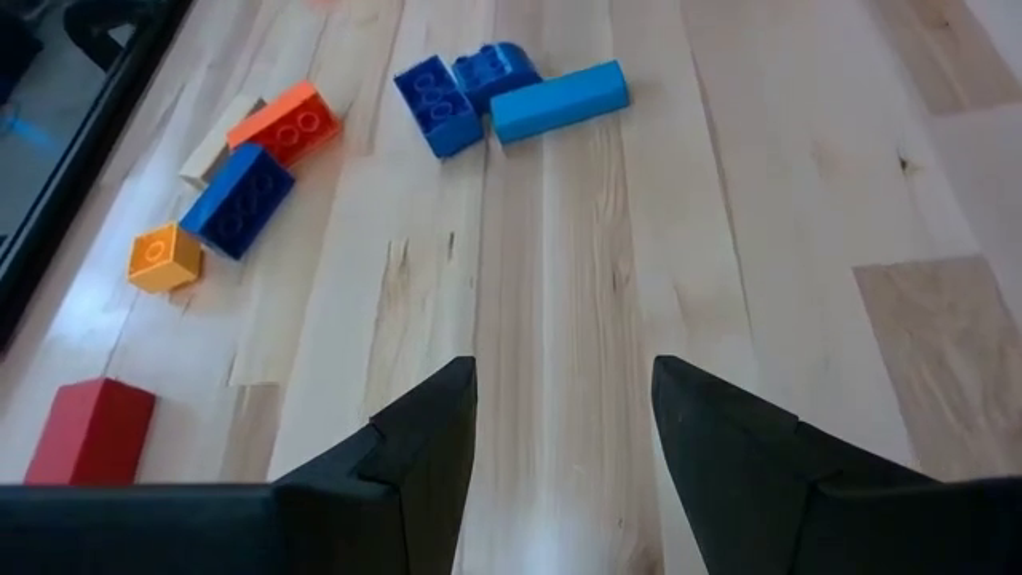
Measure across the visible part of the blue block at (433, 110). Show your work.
Real size ≈ 3.2 cm
Edges: (415, 121), (462, 94)
Apparent size = √((462 − 415)² + (121 − 94)²) = 54 px
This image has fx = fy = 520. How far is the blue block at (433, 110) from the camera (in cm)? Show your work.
Distance = focal length × real size ÷ apparent size = 520 × 3.2 ÷ 54 = 30.8 cm
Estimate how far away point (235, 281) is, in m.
0.304
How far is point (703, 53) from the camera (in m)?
0.293
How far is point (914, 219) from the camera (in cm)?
21.5
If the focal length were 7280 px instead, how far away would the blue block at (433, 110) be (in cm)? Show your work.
Distance = focal length × real size ÷ apparent size = 7280 × 3.2 ÷ 54 = 431.4 cm
